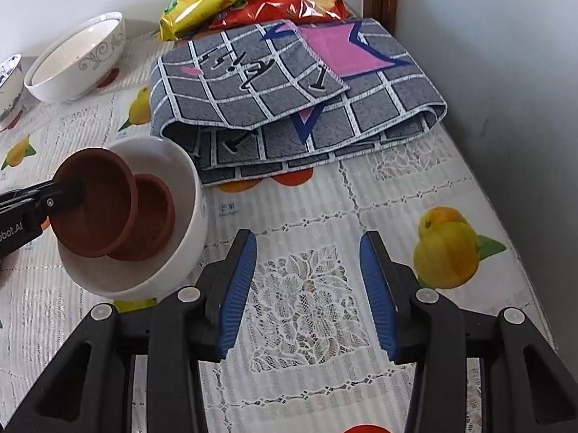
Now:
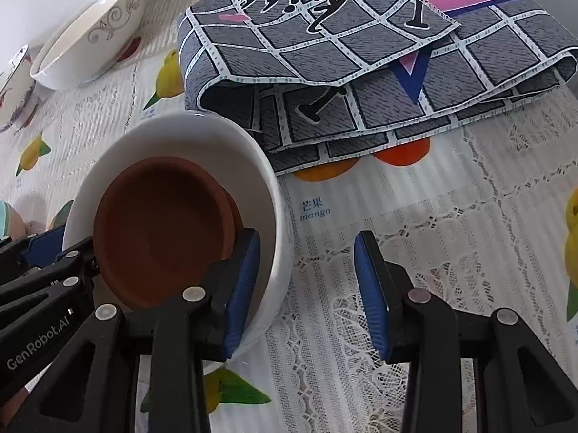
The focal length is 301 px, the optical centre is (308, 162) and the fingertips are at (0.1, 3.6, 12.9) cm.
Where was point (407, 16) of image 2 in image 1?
[312, 80]
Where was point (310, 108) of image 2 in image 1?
[232, 143]
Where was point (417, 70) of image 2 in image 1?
[310, 121]
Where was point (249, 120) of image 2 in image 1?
[192, 147]
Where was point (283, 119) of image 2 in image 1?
[214, 148]
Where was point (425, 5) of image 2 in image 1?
[327, 72]
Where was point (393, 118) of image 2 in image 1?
[286, 153]
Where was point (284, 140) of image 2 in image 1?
[212, 162]
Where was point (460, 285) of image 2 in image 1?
[320, 265]
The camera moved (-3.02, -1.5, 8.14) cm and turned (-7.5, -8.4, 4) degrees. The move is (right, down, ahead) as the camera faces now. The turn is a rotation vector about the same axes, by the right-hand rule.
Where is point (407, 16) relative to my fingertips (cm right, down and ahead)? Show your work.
Same point in image 1: (312, 80)
Lens distortion: too large to triangulate
Depth ≈ 17.7 cm
Right of the camera ≈ 6.7 cm
Down from the camera ≈ -9.8 cm
From the fingertips = (right, down, depth) − fingertips = (6.7, -9.8, 17.7) − (0.1, 3.6, 12.9) = (6.6, -13.4, 4.8) cm
Between the fingers? no
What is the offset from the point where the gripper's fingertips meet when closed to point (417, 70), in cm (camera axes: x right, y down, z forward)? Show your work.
Same point in image 1: (310, 121)
Lens distortion: too large to triangulate
Depth ≈ 16.4 cm
Right of the camera ≈ 6.4 cm
Down from the camera ≈ -5.4 cm
From the fingertips = (right, down, depth) − fingertips = (6.4, -5.4, 16.4) − (0.1, 3.6, 12.9) = (6.3, -9.0, 3.5) cm
Between the fingers? no
